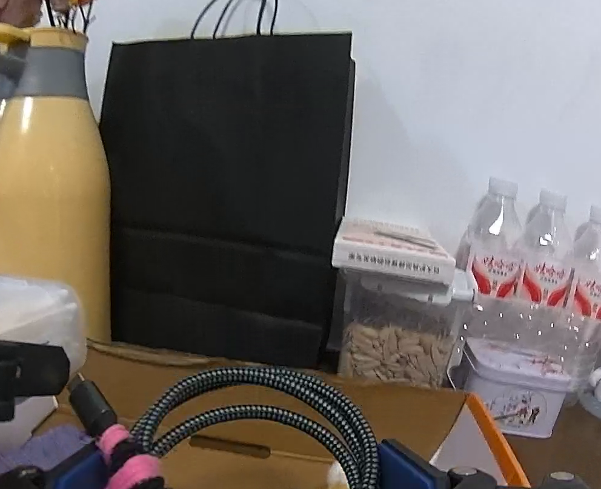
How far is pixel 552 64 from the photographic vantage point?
1.429 ft

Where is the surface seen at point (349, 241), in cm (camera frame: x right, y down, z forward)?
(3.8, -0.3, 34.8)

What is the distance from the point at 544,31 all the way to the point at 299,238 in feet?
1.270

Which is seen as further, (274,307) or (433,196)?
(433,196)

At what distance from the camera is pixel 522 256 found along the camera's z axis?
435 millimetres

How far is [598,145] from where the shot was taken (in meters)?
0.439

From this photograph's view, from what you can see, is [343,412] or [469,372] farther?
[469,372]

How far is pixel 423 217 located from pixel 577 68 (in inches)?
10.79

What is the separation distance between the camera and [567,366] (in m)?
0.431

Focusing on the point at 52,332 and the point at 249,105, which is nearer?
the point at 52,332

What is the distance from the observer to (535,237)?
1.446 ft

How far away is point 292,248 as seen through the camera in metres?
0.398

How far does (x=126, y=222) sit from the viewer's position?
433 millimetres

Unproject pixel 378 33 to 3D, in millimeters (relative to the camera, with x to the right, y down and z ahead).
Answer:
(92, -241, 467)

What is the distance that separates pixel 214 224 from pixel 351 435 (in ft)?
1.003

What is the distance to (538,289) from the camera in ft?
1.394

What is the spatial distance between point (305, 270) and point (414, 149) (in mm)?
198

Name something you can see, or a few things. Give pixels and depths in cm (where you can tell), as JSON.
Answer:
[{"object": "pink band", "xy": [130, 468]}, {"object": "coiled braided cable", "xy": [264, 457]}, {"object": "purple cloth", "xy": [46, 444], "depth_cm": 21.4}, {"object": "open cardboard box", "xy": [480, 435], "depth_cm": 24.3}]
